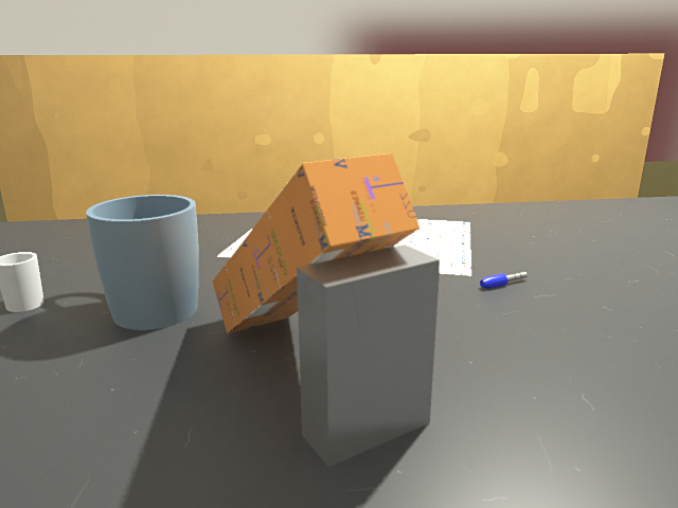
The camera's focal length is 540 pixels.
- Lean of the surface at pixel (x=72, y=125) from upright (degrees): 0 degrees
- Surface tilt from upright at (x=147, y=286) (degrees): 5 degrees
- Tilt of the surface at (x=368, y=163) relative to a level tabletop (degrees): 53 degrees
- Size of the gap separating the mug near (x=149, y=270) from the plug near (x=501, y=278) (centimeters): 27.9cm
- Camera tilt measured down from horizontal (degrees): 20 degrees
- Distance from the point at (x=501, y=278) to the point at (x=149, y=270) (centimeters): 34.0cm
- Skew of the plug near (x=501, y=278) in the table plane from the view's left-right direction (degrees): 25 degrees
